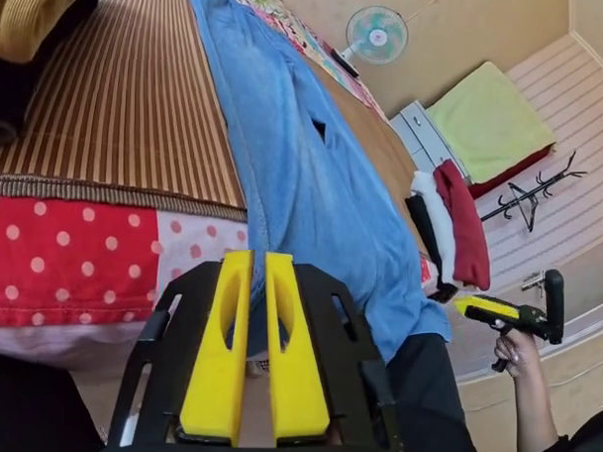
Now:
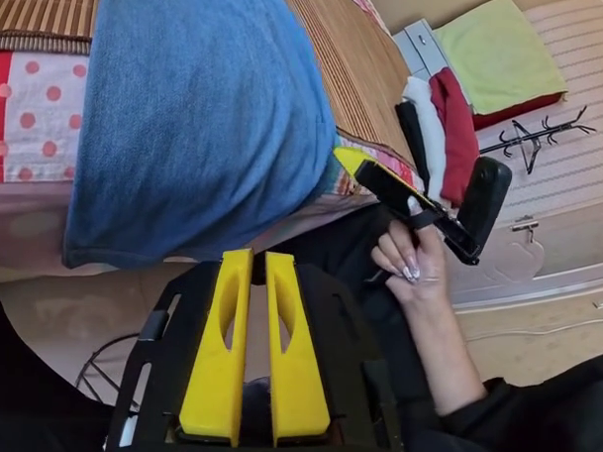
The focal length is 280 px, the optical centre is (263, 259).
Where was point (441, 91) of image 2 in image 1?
[444, 182]
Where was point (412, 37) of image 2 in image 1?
[408, 119]
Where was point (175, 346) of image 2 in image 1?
on the gripper
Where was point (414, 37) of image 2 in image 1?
[409, 119]
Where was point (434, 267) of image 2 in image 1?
moved
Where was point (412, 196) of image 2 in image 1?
moved
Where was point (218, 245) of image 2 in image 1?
hidden
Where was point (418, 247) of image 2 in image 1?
moved
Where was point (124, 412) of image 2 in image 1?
on the gripper
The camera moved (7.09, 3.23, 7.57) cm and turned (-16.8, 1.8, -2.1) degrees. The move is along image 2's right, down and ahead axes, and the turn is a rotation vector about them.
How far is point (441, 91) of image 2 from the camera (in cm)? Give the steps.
Match in image 1: (444, 182)
Lens distortion: too large to triangulate
Depth by eye ≈ 62.5 cm
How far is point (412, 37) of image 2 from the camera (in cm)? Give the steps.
Match in image 1: (408, 119)
Lens distortion: too large to triangulate
Depth by eye ≈ 159.8 cm
